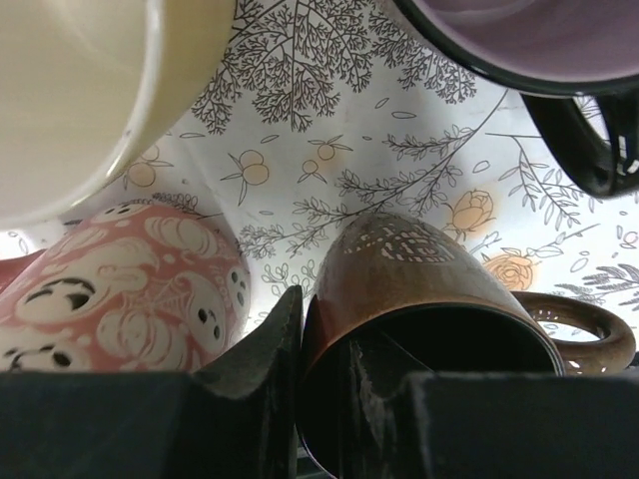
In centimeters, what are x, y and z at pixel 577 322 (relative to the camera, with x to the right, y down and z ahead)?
(8.3, 2.7, 13.8)

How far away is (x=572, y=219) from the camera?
18.5 cm

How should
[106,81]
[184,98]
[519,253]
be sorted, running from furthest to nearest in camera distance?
[519,253]
[106,81]
[184,98]

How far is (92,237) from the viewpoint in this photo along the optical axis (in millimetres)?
153

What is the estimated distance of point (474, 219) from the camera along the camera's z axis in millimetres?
186

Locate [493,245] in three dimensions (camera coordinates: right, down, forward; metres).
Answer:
(0.078, 0.003, 0.191)

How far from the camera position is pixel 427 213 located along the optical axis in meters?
0.18

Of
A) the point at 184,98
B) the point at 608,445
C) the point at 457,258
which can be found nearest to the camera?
the point at 608,445

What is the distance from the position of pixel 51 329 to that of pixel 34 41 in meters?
0.09

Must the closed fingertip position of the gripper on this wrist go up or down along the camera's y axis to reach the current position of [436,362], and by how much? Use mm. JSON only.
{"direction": "down", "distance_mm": 22}

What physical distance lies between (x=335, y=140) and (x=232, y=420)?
0.14 meters

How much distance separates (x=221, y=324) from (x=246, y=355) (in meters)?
0.08

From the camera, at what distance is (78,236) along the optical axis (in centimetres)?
15.6

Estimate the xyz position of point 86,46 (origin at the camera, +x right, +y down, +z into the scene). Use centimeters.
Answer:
(-8.3, -6.9, 15.4)

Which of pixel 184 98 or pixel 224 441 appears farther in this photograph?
pixel 184 98

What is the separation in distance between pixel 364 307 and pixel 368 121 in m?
0.09

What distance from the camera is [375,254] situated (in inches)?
4.88

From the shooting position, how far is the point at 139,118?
2.64 inches

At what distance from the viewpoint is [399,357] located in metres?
0.09

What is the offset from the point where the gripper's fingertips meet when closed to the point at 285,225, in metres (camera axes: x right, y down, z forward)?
(-0.015, -0.026, 0.040)

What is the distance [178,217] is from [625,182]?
151 millimetres

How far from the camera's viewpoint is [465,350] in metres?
0.14

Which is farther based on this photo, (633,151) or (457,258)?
(457,258)

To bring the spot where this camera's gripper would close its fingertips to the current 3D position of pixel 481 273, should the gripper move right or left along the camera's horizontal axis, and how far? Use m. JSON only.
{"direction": "right", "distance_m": 0.044}

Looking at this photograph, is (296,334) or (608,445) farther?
(296,334)

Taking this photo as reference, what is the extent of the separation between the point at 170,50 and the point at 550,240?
0.18 m

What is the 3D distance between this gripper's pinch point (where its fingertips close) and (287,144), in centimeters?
6.3
